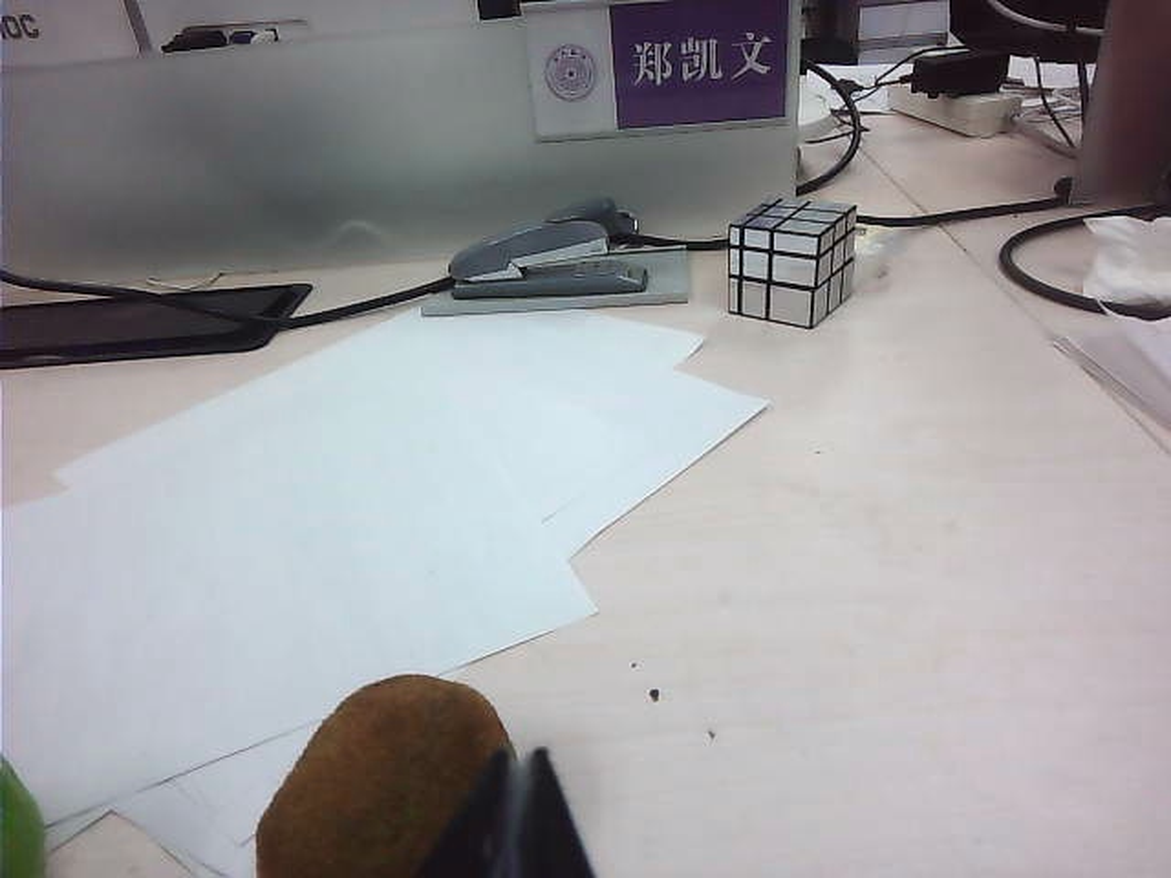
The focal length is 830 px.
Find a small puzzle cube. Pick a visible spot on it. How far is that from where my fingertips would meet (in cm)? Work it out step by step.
Where the fingertips would meet: pixel (518, 760), depth ≈ 9.6 cm
Small puzzle cube: pixel (791, 247), depth ≈ 47.7 cm
Ahead = object depth - fingertip depth = 47.7 - 9.6 = 38.1 cm
Right of the fingertips ≈ 12.1 cm
Down from the fingertips ≈ -14.5 cm
Total distance = √(ahead² + right² + down²) = √(38.1² + 12.1² + (-14.5)²) = 42.5 cm
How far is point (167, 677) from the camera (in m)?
0.302
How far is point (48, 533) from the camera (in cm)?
38.7
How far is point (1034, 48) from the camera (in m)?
0.767
